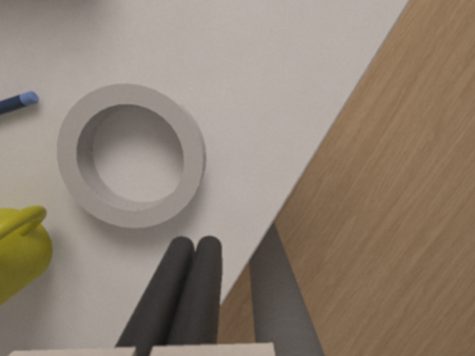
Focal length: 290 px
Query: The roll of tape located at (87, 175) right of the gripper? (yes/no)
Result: no
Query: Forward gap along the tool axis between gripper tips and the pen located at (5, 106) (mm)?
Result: 122 mm
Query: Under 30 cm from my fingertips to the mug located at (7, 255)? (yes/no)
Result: yes
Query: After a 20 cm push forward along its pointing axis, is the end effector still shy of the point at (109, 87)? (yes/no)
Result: no
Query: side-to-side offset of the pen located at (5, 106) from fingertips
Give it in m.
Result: left 0.153 m
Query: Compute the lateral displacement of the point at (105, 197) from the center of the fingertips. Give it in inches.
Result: left 3.3 in
